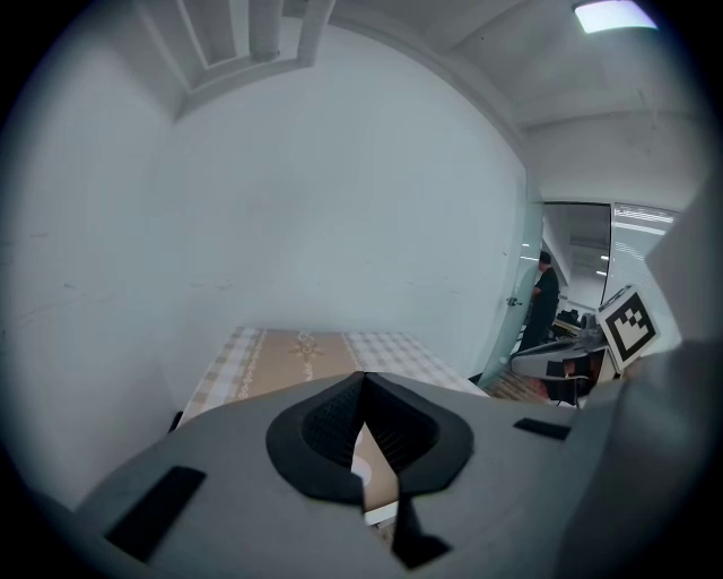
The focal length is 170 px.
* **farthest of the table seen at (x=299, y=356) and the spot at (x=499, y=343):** the spot at (x=499, y=343)
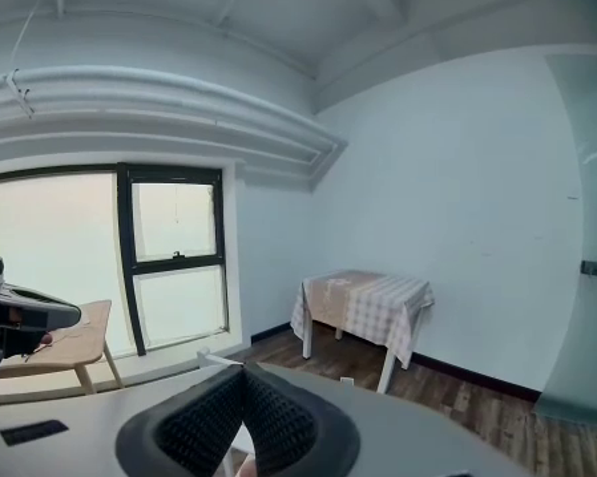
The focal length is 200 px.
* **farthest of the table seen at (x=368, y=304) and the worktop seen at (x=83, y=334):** the table
